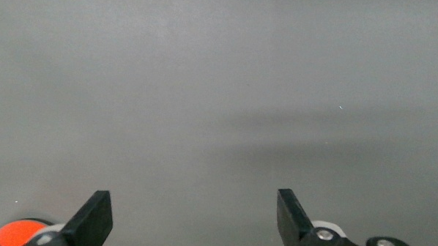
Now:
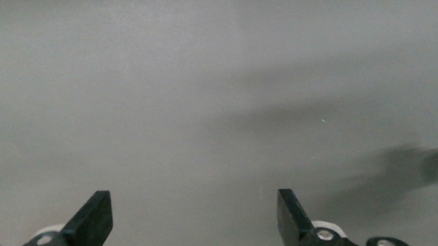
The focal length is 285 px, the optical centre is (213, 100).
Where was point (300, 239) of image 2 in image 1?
on the gripper
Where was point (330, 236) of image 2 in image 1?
on the gripper
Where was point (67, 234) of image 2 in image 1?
on the gripper
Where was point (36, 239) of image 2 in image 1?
on the gripper
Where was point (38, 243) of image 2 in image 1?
on the gripper
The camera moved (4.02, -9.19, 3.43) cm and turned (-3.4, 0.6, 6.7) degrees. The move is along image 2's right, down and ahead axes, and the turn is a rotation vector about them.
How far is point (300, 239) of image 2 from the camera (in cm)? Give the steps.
In image 1: it moves with the camera, so can't triangulate
Depth by eye ≈ 11.2 cm
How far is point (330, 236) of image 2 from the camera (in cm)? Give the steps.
In image 1: it moves with the camera, so can't triangulate
Depth by eye ≈ 10.2 cm
